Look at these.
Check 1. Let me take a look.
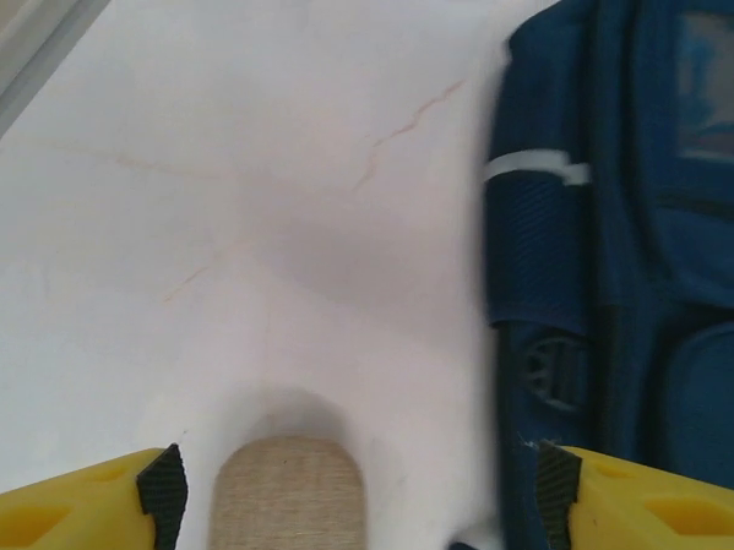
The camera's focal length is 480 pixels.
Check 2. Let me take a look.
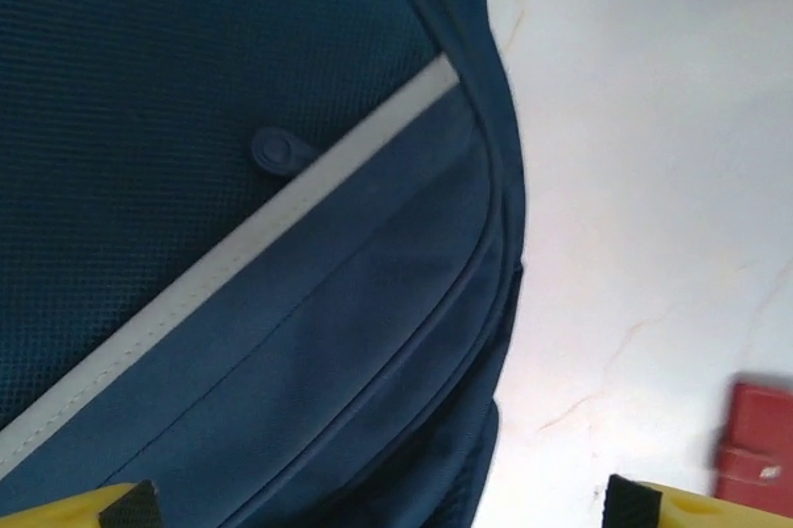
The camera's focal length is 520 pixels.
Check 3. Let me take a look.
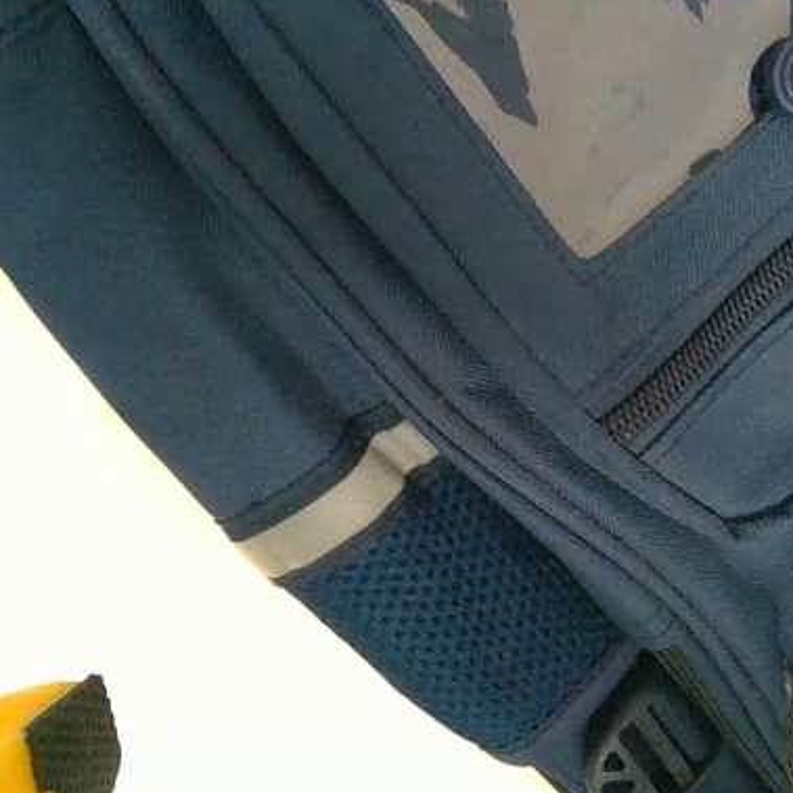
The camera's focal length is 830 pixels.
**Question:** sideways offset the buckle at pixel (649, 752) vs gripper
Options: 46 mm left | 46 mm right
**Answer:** 46 mm right

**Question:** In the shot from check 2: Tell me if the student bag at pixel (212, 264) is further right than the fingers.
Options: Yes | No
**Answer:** No

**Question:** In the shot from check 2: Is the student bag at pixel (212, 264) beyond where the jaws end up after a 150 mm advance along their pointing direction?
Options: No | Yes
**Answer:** No

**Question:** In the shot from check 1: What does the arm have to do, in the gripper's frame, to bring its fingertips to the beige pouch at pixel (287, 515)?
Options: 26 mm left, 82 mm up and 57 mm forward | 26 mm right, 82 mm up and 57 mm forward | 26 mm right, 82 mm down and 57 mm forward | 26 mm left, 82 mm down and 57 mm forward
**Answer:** 26 mm left, 82 mm down and 57 mm forward

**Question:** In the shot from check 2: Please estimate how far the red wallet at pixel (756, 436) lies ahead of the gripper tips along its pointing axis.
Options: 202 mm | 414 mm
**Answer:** 202 mm

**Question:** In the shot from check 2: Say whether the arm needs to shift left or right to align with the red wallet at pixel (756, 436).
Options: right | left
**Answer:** right

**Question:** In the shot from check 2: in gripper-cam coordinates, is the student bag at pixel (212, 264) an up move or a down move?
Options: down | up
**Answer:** up

